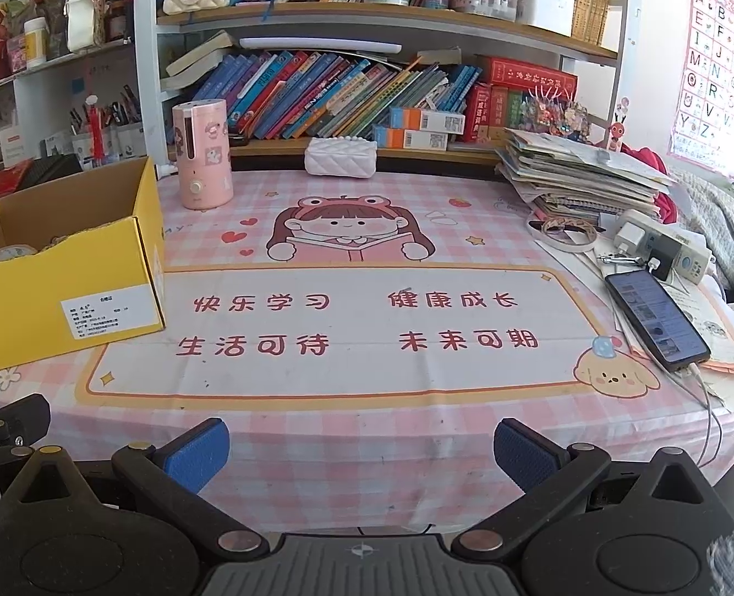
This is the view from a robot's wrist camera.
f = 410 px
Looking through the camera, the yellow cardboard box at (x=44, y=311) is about 28.2 cm away.
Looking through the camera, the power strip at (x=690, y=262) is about 47.3 cm away.
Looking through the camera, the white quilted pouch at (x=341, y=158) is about 67.6 cm away.
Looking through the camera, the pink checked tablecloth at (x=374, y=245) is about 50.5 cm away.
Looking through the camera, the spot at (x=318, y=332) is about 36.4 cm away.
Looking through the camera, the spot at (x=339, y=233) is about 52.7 cm away.
